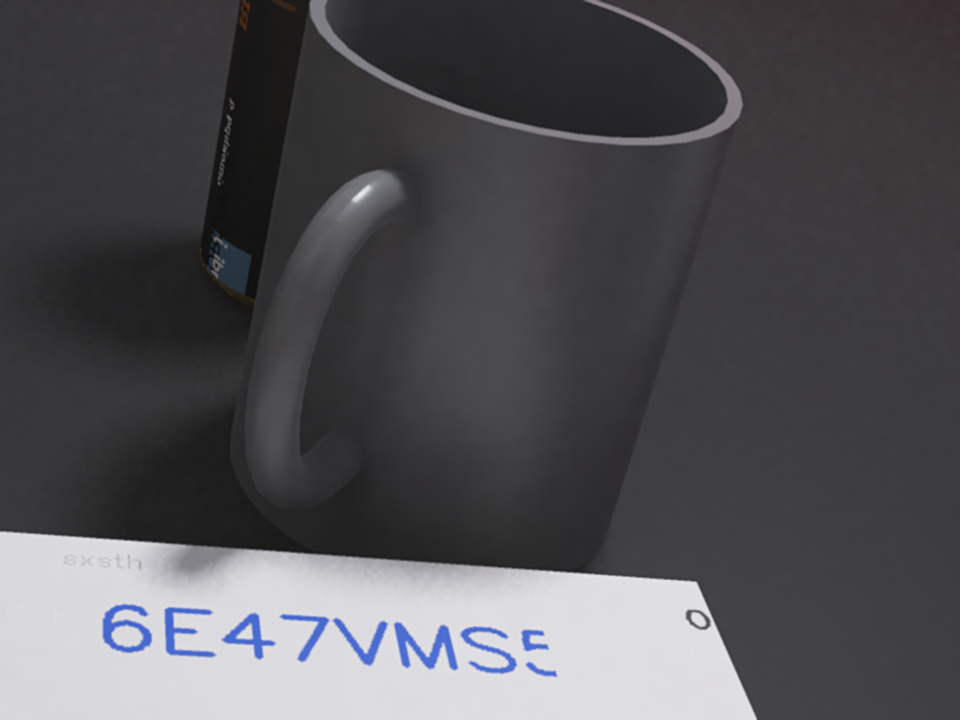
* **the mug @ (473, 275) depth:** 33.5 centimeters.
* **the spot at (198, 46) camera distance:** 60.4 centimeters.
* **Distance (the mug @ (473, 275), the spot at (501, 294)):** 0.7 centimeters.
